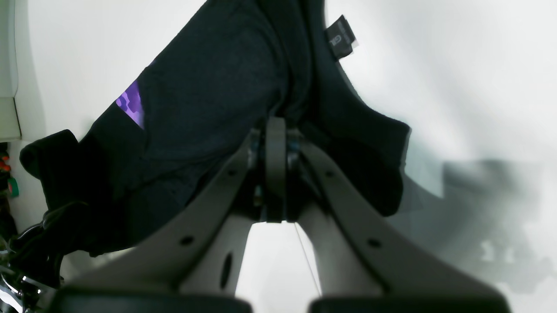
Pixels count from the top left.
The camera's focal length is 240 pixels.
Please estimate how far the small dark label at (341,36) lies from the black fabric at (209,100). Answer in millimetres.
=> 130mm
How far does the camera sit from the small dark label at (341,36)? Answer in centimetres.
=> 17.4cm
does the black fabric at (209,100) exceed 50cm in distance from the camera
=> nope
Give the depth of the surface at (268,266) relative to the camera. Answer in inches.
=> 9.4in
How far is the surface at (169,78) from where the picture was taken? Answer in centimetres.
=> 25.2cm
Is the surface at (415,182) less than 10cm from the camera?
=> nope
